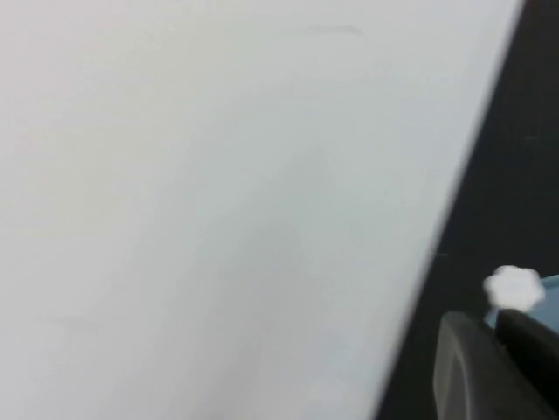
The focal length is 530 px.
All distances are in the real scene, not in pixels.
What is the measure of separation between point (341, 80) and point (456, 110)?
0.197 m

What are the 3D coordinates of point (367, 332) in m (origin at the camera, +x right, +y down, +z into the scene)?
(0.085, 0.117, 0.529)

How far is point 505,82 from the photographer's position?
0.657m

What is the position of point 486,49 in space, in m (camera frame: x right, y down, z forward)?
(0.225, -0.182, 0.589)

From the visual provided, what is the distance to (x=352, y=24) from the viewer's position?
1.383 ft

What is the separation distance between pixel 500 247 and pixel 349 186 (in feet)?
0.635

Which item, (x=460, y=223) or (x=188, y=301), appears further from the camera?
(x=460, y=223)

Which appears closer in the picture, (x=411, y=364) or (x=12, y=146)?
(x=12, y=146)

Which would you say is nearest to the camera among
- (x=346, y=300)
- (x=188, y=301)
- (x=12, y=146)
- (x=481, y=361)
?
(x=481, y=361)

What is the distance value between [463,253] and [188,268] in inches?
13.09

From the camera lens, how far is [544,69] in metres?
0.638

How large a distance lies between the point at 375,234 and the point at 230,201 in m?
0.190

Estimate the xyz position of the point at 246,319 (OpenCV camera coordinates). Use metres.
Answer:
(-0.026, 0.078, 0.397)

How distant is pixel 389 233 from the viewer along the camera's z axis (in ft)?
1.704

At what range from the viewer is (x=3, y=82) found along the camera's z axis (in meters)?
0.250

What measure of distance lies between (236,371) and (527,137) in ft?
1.380

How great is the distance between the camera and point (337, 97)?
426 millimetres

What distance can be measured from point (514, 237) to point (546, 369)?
1.622 ft

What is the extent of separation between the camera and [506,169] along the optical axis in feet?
1.944

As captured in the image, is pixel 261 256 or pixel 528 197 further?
pixel 528 197

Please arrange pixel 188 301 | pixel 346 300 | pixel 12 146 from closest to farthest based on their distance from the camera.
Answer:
pixel 12 146
pixel 188 301
pixel 346 300

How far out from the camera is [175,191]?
327 mm

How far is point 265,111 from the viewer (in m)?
0.371
